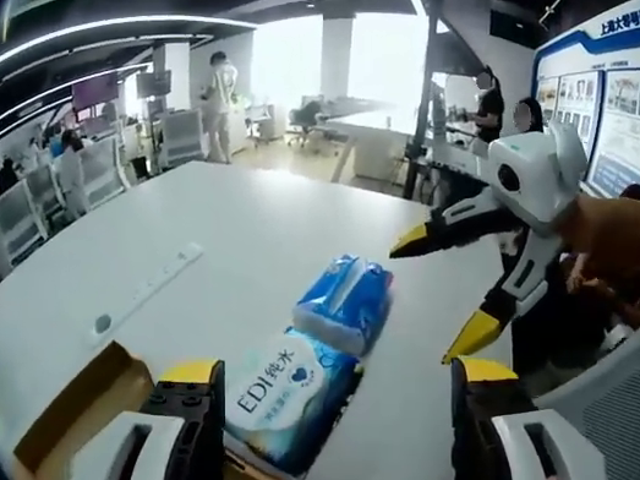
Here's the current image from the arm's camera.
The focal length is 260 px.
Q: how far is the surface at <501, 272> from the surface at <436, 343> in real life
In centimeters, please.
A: About 26.3 centimeters
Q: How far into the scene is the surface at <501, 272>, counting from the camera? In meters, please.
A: About 0.443 meters
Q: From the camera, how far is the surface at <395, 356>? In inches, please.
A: About 11.9 inches
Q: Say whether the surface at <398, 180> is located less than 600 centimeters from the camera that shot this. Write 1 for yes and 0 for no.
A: 1
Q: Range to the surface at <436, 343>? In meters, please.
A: About 0.316 meters
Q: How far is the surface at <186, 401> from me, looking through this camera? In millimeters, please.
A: About 71 millimeters
